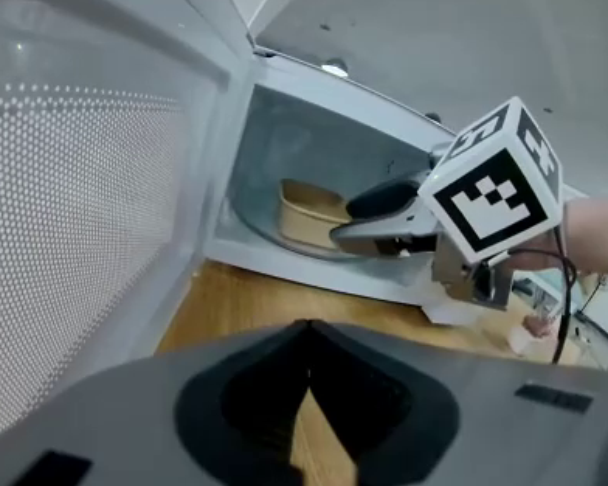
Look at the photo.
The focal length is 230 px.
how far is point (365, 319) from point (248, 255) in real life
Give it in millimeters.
175

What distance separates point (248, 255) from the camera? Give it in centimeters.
27.0

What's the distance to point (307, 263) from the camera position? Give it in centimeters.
28.1

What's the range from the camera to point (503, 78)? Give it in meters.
2.937

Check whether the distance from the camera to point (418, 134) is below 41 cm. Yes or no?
Yes.

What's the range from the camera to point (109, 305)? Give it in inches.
4.3

